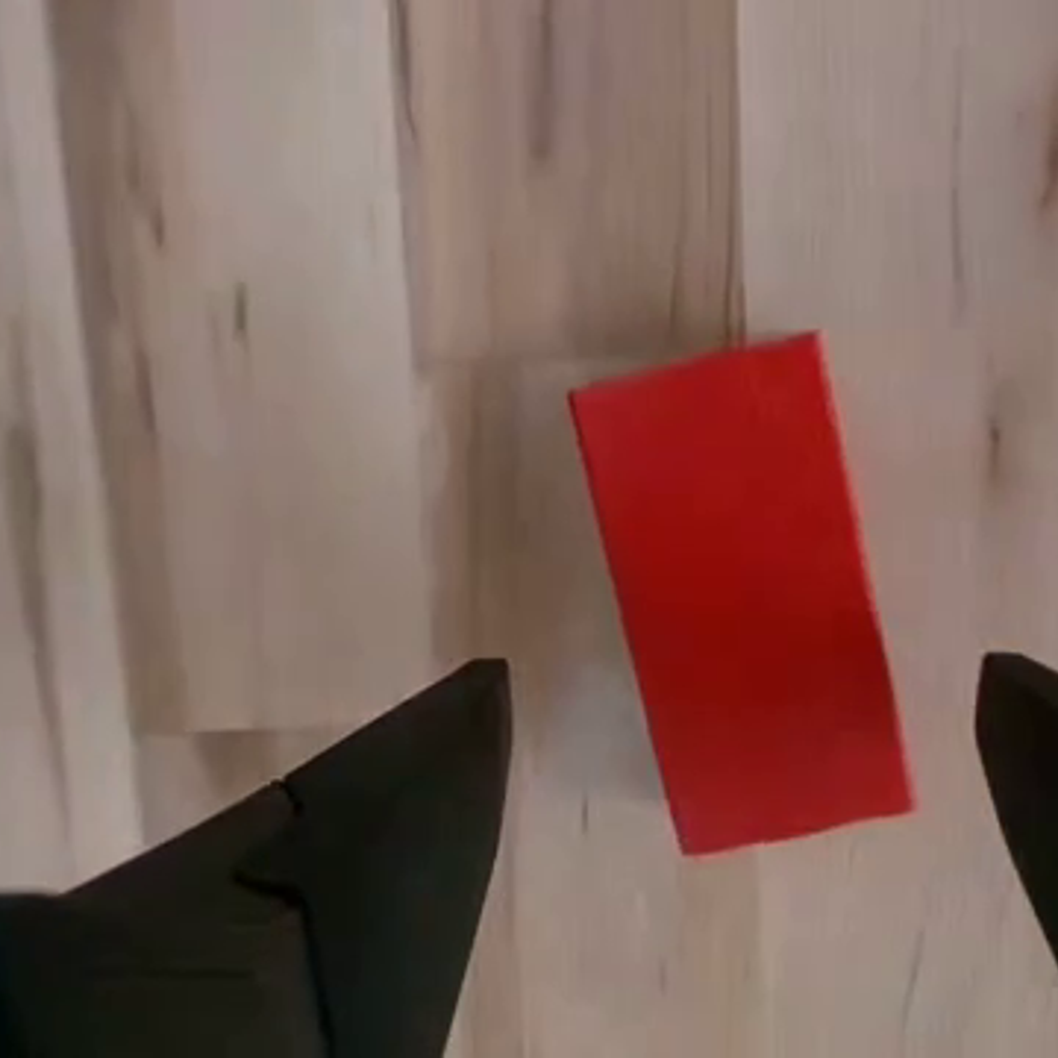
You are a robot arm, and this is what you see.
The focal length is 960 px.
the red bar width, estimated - 0.029 metres
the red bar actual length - 0.059 metres
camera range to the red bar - 0.112 metres
